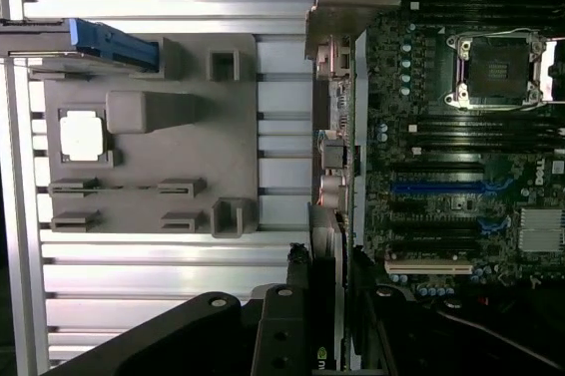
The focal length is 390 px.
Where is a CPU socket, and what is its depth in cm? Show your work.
Pixel: (497, 65)
Edge pixels: (455, 68), (540, 71)
Apparent span = √((540 − 455)² + (71 − 68)²) = 85 px
Actual span ≈ 8.1 cm
Depth = focal length × actual span ÷ apparent span = 390 × 8.1 ÷ 85 = 37.2 cm
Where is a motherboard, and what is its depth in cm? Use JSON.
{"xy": [497, 178], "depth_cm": 39.2}
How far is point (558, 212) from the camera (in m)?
0.39
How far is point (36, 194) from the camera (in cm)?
41.7
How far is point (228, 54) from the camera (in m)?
0.36
